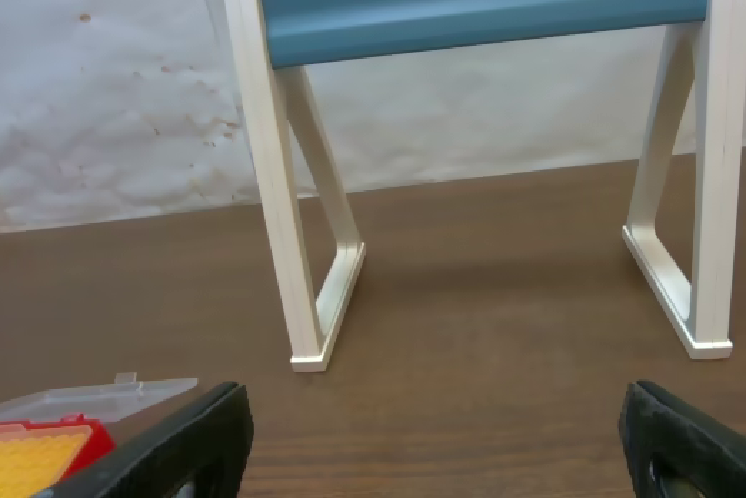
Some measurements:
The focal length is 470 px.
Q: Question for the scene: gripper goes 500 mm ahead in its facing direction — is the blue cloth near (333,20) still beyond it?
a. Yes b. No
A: b
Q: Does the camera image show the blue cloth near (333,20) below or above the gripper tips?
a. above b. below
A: a
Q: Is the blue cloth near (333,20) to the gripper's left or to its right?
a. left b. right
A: a
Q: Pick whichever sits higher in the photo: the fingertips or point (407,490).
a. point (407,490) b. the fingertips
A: b
